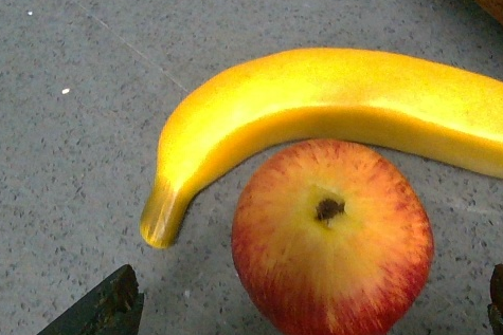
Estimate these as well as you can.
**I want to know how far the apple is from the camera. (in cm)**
12.4 cm.

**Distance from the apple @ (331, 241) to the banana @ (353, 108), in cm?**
7.3 cm.

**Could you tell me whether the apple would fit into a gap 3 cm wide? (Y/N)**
N.

